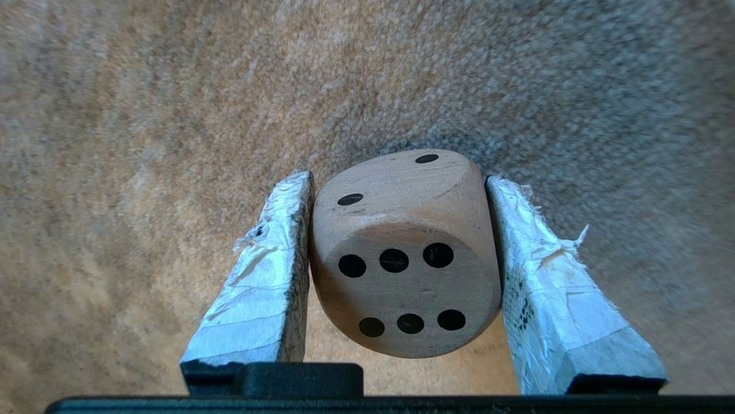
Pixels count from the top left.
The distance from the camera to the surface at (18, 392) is 32.8 cm.
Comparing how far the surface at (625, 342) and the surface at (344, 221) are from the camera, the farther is the surface at (344, 221).
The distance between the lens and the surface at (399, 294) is 10.6 cm.
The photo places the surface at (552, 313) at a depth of 7.9 cm.
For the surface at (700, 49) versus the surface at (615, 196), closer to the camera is the surface at (700, 49).
